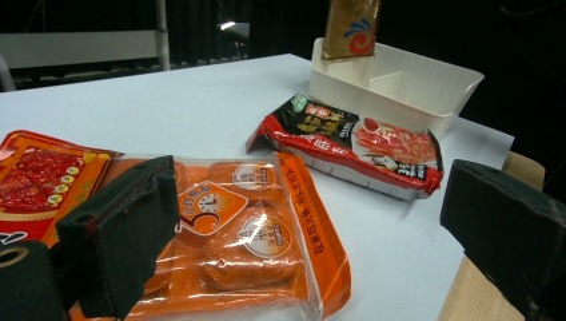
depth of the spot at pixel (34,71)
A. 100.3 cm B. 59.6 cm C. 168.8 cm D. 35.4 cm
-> C
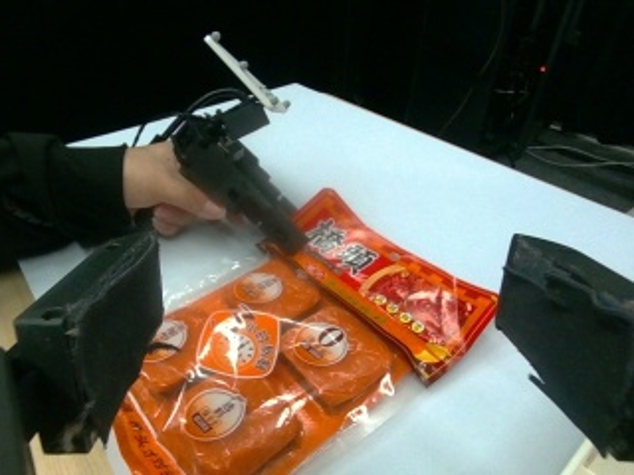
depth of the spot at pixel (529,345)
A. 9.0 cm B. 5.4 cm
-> A
